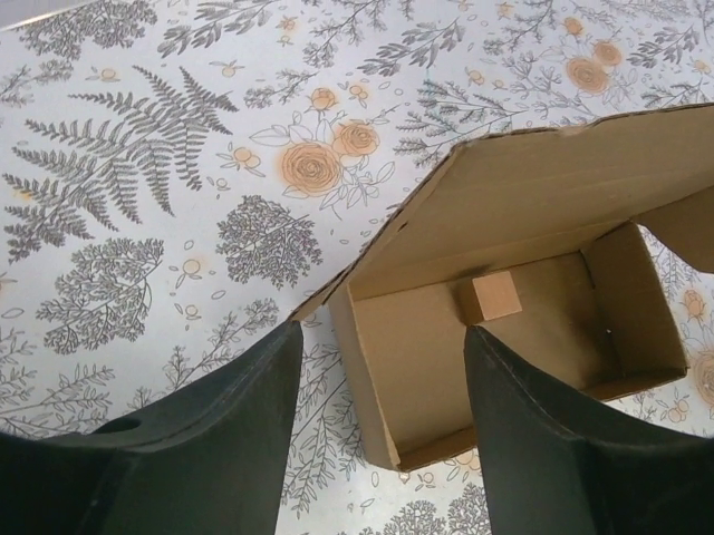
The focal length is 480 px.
I'd like to know the width of the small wooden block. In mm, please. Just the number.
33
How far do you reckon the small wooden block located at <486, 292> is from the box located at <566, 192> in mm? Just the number.
124
Estimate the distance from the camera to the small wooden block. In mm, please. Just the number.
279
How far is the box located at <566, 192> from me, looking through this camera in mm? Just the number.
161
